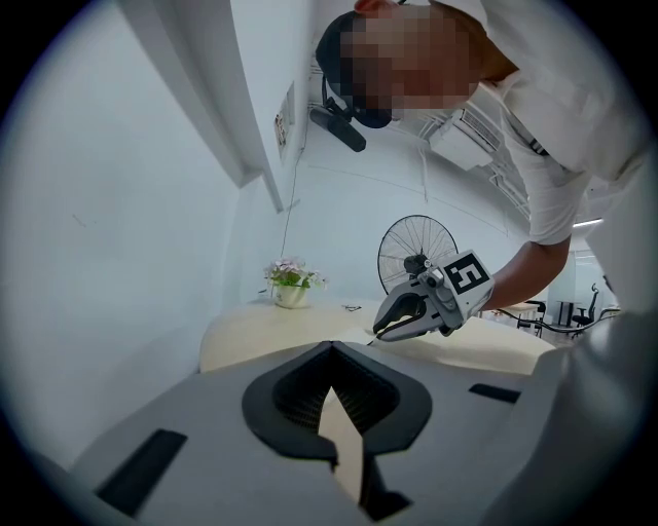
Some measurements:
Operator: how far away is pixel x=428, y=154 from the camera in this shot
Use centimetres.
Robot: Estimated at 202.1 cm.
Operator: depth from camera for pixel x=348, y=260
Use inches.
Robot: Looks like 66.2 in.
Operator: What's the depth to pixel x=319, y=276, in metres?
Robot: 0.554 m.
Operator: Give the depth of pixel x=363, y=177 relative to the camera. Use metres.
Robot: It's 1.767 m away.
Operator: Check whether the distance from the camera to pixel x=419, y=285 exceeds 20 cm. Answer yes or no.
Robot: Yes
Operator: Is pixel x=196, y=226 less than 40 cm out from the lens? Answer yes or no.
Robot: No
